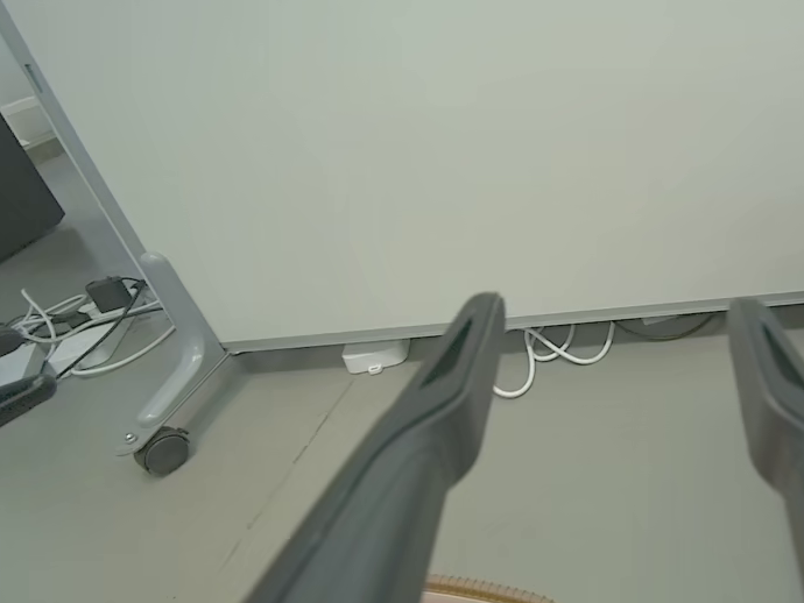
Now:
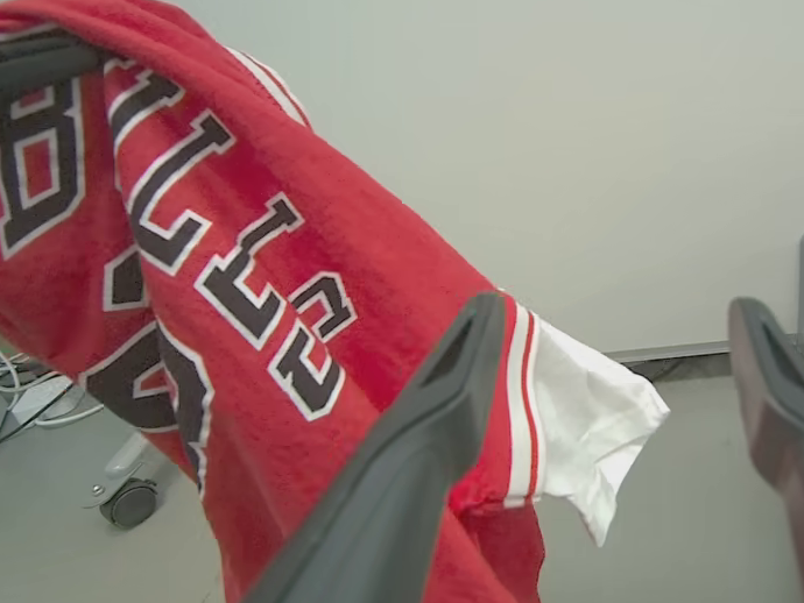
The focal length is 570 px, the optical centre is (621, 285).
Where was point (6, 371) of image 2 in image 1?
[42, 323]
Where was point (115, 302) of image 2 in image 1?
moved
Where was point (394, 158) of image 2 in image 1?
[415, 100]
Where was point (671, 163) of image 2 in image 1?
[708, 104]
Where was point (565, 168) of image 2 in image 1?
[595, 109]
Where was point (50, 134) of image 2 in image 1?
moved
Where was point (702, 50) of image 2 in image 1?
out of view
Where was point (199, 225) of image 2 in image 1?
moved
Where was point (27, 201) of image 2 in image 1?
moved
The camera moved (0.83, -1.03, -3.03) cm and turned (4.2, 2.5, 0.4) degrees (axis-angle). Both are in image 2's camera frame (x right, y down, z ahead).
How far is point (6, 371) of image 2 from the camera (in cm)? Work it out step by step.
Match in image 1: (42, 323)
Lens distortion: too large to triangulate
Depth by eye: about 108.4 cm
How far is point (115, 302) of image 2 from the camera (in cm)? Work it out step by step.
Match in image 1: it moved, so can't triangulate
Depth by eye: about 16.7 cm
